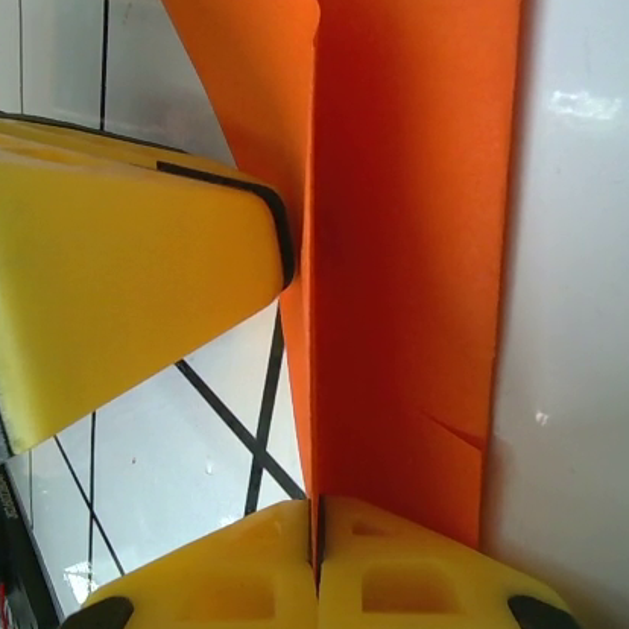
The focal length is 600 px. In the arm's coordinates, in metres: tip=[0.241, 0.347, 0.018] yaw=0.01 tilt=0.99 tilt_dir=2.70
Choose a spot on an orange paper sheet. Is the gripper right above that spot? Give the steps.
Orange paper sheet: pixel (377, 126)
Going straight down, the gripper lands at: (357, 519)
Offset right in the picture: about 0.012 m
Offset up in the picture: about 0.060 m
Picture right, in the arm's axes = (cos(yaw), sin(yaw)) = (cos(0.01), sin(0.01)) = (1.000, 0.010)
Picture up, in the arm's axes = (-sin(yaw), cos(yaw)) = (-0.010, 1.000)
Move = offset right * picture right + offset up * picture up = 0.012 * (1.000, 0.010) + 0.060 * (-0.010, 1.000) = (0.011, 0.060) m
Goal = tip + move = (0.241, 0.347) + (0.011, 0.060) = (0.252, 0.407) m
Distance to move = sqrt(0.011^2 + 0.060^2) = 0.061 m
Lined up (within 0.02 m)? 0.061 >= 0.02, so no
